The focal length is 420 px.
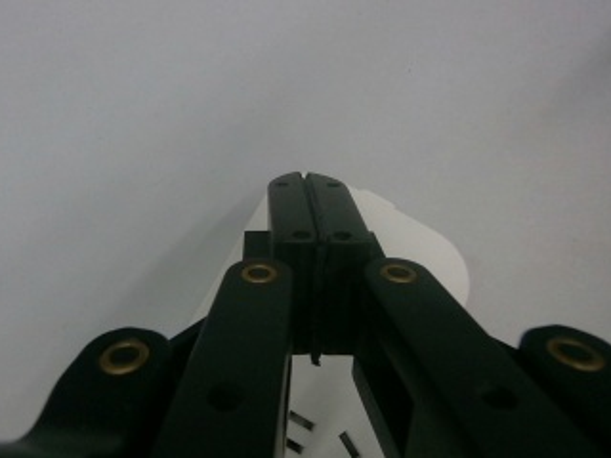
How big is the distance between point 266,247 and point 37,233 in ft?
0.344

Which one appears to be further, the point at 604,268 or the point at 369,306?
the point at 604,268

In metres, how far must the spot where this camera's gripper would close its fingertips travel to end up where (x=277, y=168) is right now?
0.060

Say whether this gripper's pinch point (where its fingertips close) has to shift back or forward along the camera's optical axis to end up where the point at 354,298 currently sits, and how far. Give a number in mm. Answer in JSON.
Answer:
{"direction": "back", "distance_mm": 24}

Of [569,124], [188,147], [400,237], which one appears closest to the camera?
[400,237]

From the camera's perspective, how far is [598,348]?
0.065 m

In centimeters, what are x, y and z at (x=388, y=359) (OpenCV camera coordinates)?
(1.4, 2.2, 7.0)

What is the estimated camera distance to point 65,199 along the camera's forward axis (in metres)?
0.150

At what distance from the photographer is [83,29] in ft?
0.563

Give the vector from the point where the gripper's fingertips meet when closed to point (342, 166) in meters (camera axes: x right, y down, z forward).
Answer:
(0.018, -0.020, 0.060)

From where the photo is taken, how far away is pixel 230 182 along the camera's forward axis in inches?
6.30

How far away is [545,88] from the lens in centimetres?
19.0

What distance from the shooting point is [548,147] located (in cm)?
18.1

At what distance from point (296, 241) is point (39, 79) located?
0.149 m

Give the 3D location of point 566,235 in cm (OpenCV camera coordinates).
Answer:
(10.3, 0.3, 17.1)

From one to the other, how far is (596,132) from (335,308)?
166 mm

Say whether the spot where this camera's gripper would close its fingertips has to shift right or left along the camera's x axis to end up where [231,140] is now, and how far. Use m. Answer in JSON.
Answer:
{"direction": "left", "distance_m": 0.026}

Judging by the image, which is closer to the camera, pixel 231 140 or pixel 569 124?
pixel 231 140

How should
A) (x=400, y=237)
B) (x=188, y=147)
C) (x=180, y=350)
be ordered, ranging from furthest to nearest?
(x=188, y=147), (x=400, y=237), (x=180, y=350)

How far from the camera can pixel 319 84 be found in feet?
0.581

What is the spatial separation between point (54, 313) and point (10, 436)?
0.040 m

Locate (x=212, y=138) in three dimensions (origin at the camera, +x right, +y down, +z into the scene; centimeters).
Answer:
(-3.7, -3.6, 16.4)

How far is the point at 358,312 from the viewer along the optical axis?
0.083 meters

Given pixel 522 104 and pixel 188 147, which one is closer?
pixel 188 147

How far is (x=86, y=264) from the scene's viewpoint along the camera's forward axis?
0.473 ft

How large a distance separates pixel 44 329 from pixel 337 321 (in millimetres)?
110

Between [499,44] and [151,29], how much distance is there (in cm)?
15.6
